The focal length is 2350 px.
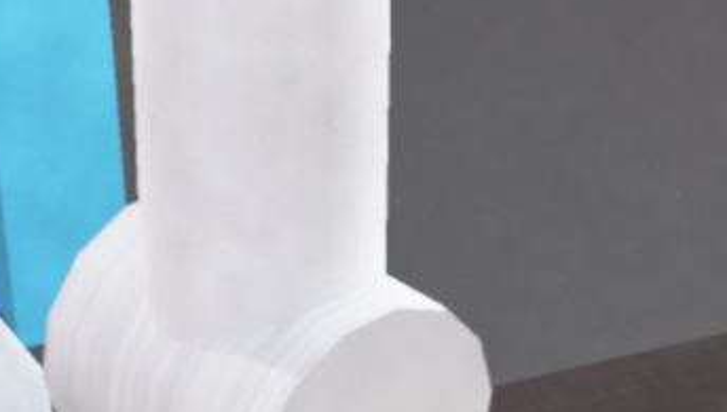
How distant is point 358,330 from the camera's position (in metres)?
0.674

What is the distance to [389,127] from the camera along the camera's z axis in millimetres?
2597

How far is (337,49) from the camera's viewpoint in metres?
0.650

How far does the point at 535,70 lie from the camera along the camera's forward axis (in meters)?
2.714

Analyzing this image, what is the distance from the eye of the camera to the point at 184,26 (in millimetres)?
645
